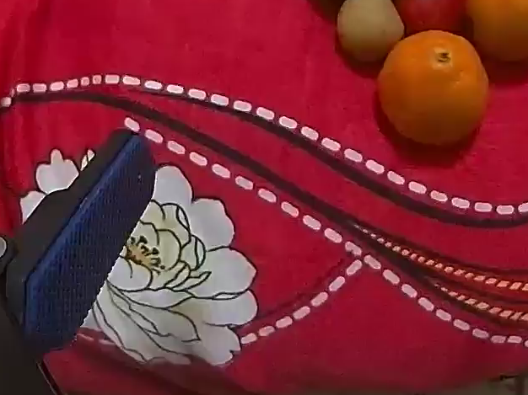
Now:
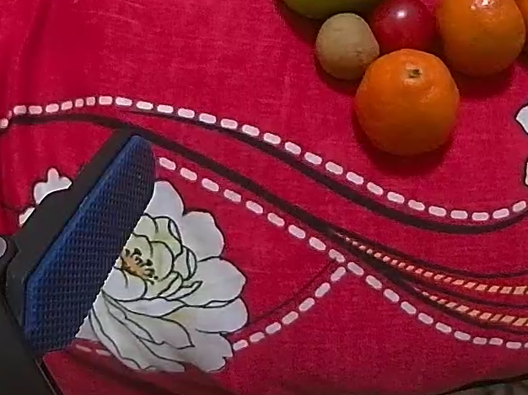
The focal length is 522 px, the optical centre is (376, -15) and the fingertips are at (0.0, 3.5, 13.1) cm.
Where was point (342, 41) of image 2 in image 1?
[365, 21]
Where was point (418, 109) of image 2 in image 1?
[445, 95]
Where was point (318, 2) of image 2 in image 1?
out of view
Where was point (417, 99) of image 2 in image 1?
[444, 85]
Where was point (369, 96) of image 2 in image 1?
[393, 79]
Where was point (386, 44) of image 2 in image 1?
[412, 24]
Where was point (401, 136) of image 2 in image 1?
[426, 124]
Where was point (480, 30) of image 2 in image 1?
[511, 12]
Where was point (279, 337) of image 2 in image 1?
[290, 332]
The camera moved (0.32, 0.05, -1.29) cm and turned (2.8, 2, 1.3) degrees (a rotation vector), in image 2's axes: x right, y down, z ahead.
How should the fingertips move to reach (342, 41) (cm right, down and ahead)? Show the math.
Same point in image 1: (365, 21)
Lens distortion: small
Corrected for the turn = (365, 21) rotated by (-2.8, -2, -1.3) degrees = (348, 47)
Disparity in x = 348 - 342 = 6 px, too small to triangulate
Depth ≈ 20.8 cm
Right of the camera = (x - centre x) × depth / focal length = (342 - 376) × 20.8 / 522 = -1.4 cm
Down from the camera = (y - centre y) × depth / focal length = (41 - (-15)) × 20.8 / 522 = 2.2 cm
From the fingertips = (right, down, depth) - fingertips = (-1.4, 2.2, 20.8) - (0.0, 3.5, 13.1) = (-1.4, -1.3, 7.7) cm
Is that point where the fingertips would close? no
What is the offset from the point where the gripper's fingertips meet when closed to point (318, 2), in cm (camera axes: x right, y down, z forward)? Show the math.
Same point in image 1: out of view, so can't triangulate
Depth ≈ 21.4 cm
Right of the camera = (x - centre x) × depth / focal length = (318 - 376) × 21.4 / 522 = -2.4 cm
Down from the camera = (y - centre y) × depth / focal length = (2 - (-15)) × 21.4 / 522 = 0.7 cm
From the fingertips = (right, down, depth) - fingertips = (-2.4, 0.7, 21.4) - (0.0, 3.5, 13.1) = (-2.4, -2.8, 8.3) cm
Is that point where the fingertips would close? no
